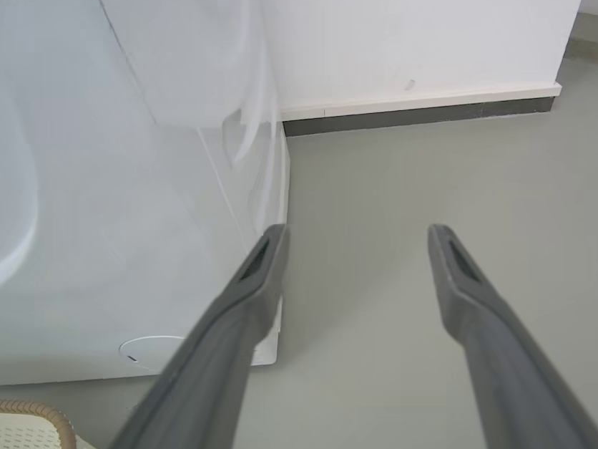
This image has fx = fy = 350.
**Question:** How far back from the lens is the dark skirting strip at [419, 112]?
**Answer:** ~84.4 cm

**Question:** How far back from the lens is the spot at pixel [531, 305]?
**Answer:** ~48.7 cm

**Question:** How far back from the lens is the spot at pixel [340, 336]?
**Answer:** ~52.4 cm

